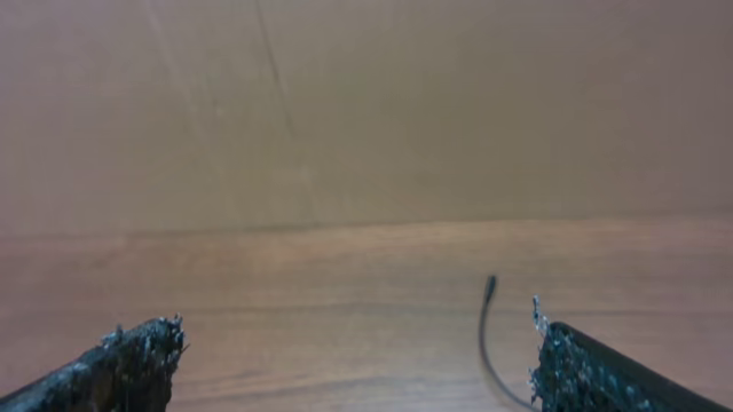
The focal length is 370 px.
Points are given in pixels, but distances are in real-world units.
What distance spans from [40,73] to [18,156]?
0.186 meters

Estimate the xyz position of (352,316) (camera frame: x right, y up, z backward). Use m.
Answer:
(-0.015, -0.147, -0.487)

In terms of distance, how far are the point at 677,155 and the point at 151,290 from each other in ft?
2.557

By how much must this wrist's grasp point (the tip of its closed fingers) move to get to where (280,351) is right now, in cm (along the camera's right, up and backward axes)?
(-10.4, -15.0, -36.8)

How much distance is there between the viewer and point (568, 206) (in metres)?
0.554

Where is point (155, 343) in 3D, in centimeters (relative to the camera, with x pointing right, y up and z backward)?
(-4.8, -3.2, -8.4)

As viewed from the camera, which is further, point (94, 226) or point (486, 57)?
point (94, 226)

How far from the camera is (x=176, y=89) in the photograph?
50.7 centimetres

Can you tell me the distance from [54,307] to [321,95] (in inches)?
21.26

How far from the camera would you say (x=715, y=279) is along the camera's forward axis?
0.448 metres

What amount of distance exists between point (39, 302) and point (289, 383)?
1.553 ft

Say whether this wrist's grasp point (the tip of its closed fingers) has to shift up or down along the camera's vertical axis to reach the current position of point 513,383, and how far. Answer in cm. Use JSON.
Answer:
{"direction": "down", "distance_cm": 15.6}

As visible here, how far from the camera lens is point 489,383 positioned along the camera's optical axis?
1.296ft

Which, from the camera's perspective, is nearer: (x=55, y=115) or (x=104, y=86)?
(x=104, y=86)

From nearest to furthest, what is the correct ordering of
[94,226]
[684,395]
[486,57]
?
[684,395]
[486,57]
[94,226]

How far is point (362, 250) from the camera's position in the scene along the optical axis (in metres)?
0.577

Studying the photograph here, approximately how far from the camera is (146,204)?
64.7 cm

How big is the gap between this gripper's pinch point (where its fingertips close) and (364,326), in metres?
0.397

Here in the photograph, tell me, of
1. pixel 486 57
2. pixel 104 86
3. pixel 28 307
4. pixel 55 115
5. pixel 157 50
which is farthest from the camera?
pixel 28 307

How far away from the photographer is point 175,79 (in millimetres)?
497

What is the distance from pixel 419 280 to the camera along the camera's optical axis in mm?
515

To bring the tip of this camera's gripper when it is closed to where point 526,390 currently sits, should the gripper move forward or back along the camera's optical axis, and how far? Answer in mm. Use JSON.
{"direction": "forward", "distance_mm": 290}

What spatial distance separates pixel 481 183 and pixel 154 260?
0.555 m

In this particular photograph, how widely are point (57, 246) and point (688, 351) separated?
987mm

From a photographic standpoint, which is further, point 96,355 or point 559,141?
point 559,141

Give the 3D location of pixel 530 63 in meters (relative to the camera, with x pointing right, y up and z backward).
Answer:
(0.198, 0.167, -0.438)

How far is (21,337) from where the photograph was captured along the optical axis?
548 mm
